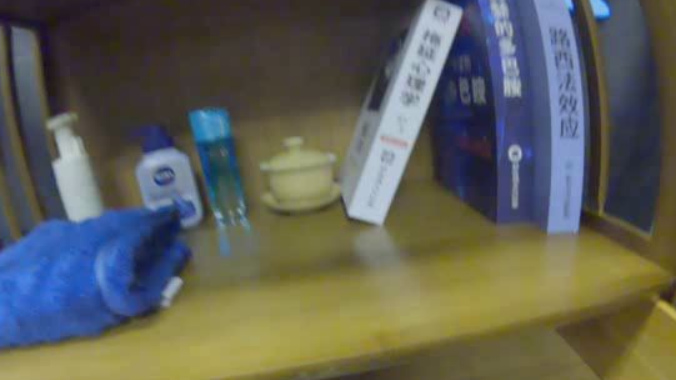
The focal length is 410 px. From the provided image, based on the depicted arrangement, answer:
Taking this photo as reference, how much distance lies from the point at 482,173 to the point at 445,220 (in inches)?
2.41

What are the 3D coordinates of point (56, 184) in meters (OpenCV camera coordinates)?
(-0.308, -0.032, 0.384)

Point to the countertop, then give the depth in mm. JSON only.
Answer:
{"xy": [382, 299], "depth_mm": 226}

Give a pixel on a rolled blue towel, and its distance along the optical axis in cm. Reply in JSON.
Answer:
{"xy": [70, 274], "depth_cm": 20.5}

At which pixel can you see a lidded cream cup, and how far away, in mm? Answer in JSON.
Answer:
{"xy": [300, 174], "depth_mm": 397}

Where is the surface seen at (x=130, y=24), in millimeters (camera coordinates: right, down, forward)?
(-245, -260, 428)

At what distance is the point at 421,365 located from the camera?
299 millimetres

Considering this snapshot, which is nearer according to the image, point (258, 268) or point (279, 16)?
point (258, 268)

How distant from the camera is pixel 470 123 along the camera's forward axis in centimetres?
36.7

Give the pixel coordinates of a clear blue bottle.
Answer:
[219,165]

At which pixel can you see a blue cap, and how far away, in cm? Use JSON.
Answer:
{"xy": [153, 139], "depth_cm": 40.7}

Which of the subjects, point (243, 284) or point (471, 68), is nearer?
point (243, 284)

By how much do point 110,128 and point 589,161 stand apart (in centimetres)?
50.9

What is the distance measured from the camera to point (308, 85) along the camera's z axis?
0.489 meters

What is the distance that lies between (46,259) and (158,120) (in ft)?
0.941

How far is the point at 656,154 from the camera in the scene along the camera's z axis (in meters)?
0.230

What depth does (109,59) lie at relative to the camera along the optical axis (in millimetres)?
433

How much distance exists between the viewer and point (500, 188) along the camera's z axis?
0.326 metres

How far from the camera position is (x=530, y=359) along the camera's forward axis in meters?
0.291

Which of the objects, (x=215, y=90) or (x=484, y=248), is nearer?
(x=484, y=248)

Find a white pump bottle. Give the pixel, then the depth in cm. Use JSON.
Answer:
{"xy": [74, 168], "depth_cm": 37.3}

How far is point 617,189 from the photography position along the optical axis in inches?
10.94

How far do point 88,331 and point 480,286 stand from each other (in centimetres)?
24.9
